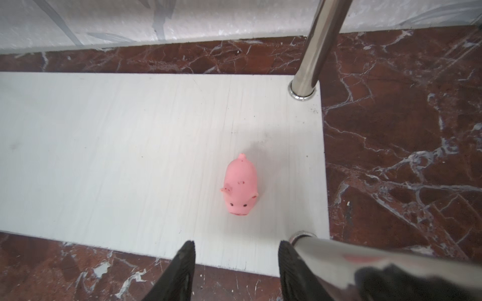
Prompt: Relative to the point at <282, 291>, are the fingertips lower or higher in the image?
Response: higher

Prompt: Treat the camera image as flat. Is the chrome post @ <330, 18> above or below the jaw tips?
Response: above

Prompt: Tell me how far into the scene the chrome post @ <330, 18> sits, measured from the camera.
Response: about 0.121 m

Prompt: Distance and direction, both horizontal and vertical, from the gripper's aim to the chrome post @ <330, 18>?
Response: right by 0.070 m, up by 0.113 m

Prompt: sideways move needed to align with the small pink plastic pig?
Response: right by 0.006 m

